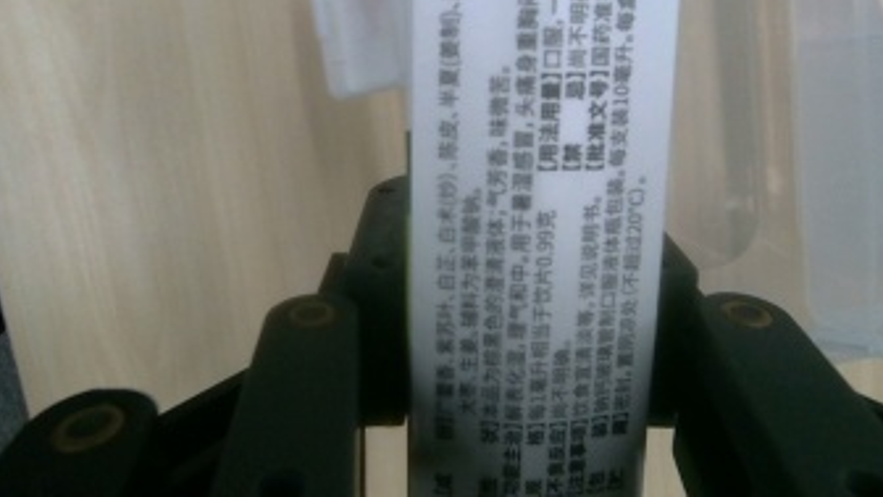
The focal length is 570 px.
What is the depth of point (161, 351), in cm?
29.5
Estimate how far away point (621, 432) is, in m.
0.07
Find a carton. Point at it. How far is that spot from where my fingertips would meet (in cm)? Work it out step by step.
Where the fingertips would meet: at (485, 214), depth ≈ 11.2 cm
Carton: at (542, 130), depth ≈ 6.7 cm
Ahead = object depth - fingertip depth = 6.7 - 11.2 = -4.5 cm
Right of the fingertips ≈ 0.3 cm
Down from the fingertips ≈ -1.2 cm
Straight-line distance = √(ahead² + right² + down²) = √((-4.5)² + 0.3² + (-1.2)²) = 4.7 cm
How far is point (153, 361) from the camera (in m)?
0.29
